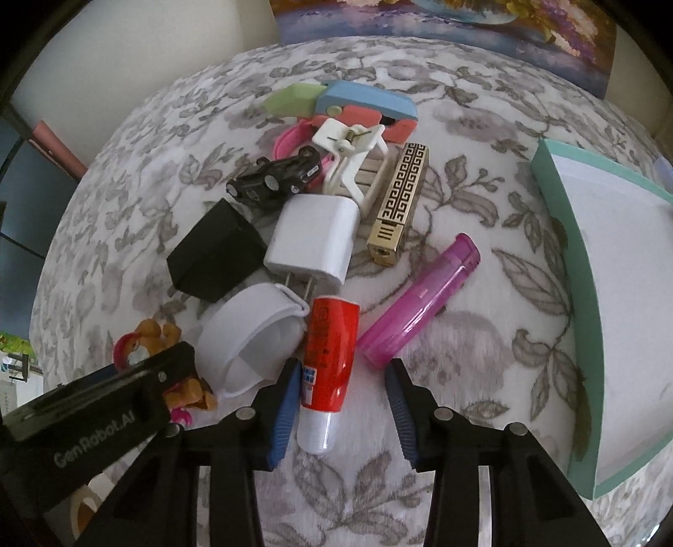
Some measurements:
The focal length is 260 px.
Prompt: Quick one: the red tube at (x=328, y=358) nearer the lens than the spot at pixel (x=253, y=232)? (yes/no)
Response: yes

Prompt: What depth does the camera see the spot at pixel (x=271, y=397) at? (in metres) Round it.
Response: 0.09m

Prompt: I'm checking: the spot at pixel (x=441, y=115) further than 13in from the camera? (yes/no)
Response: no

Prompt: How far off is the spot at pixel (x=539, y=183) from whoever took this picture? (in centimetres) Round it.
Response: 13cm

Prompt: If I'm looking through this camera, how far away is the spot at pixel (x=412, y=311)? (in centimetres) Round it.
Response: 12cm

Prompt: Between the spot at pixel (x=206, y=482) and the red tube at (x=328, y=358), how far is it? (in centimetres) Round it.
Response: 13cm

